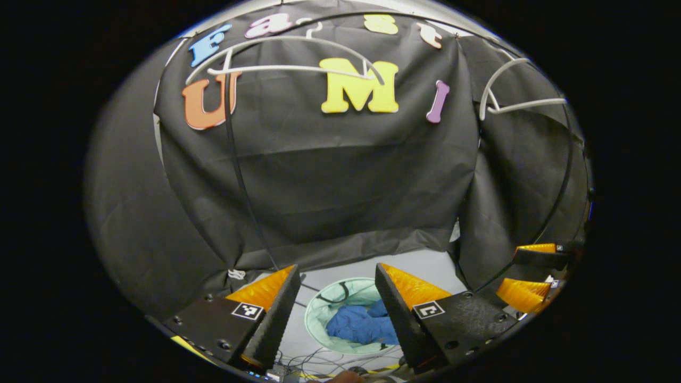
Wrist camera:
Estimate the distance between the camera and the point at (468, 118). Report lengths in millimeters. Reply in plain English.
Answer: About 506 mm from the camera.
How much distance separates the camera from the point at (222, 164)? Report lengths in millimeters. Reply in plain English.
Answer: I'd say 420 mm.
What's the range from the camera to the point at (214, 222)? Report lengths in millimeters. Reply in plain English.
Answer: I'd say 505 mm.
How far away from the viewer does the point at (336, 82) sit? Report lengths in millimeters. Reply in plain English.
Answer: About 379 mm from the camera.
